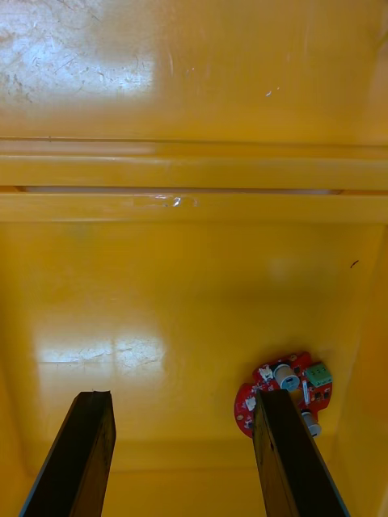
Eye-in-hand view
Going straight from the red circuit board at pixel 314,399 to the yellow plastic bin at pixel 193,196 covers 230 mm.
